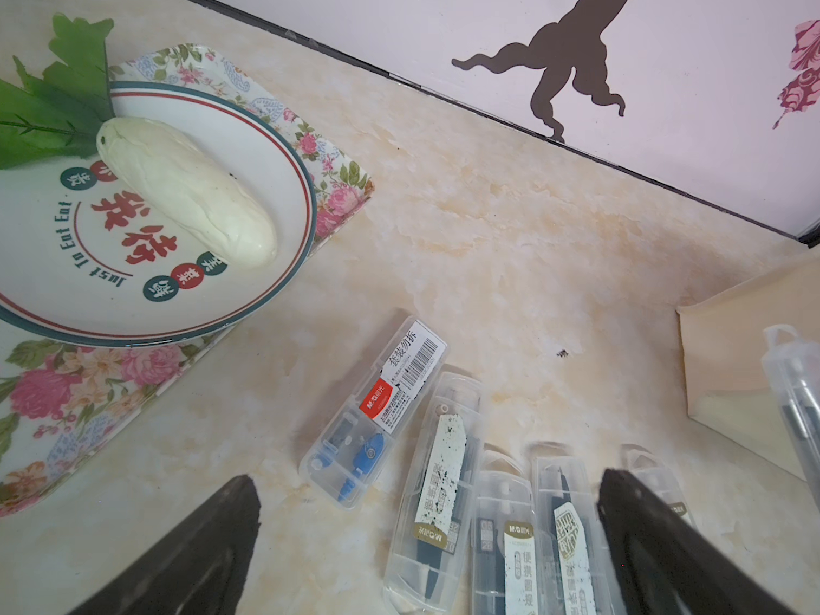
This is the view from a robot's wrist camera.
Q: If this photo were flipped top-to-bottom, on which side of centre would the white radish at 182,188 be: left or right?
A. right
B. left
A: B
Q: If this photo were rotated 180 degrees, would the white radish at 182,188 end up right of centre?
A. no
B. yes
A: B
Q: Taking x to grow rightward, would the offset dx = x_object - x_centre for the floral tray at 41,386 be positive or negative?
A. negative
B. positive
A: A
